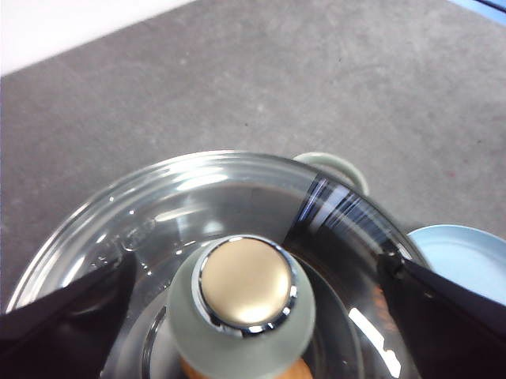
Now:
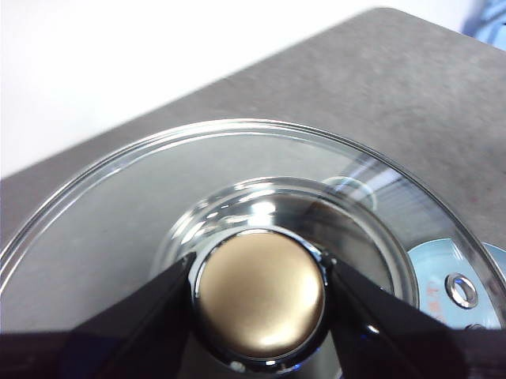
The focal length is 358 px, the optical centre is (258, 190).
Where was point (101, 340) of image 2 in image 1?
on the gripper
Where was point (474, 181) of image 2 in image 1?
[450, 153]
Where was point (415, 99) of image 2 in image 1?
[376, 55]
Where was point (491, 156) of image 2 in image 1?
[464, 123]
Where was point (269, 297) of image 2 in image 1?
moved
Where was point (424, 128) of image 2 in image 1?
[390, 90]
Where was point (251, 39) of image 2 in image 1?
out of view
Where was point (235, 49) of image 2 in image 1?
out of view
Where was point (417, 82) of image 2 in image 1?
[376, 36]
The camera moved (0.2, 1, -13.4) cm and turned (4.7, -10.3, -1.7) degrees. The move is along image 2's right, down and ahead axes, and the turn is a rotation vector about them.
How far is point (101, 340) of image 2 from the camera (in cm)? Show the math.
Same point in image 1: it moves with the camera, so can't triangulate
Depth by eye ≈ 6.7 cm
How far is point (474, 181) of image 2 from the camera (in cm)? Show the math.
Same point in image 1: (450, 153)
Lens distortion: small
Without the rotation = (450, 153) rotated by (-4.7, 10.3, 1.7) degrees = (542, 187)
Shift in x = 542 - 474 = 68 px
Pixels from centre = 542 - 258 = 284 px
Depth = (focal length × move right - pixels from centre × move ahead) / shift = (358 × 0.2 - 284 × (-13.4)) / 68 = (71.6 - (-3805.6)) / 68 = 3877.2 / 68 = 57.0 cm
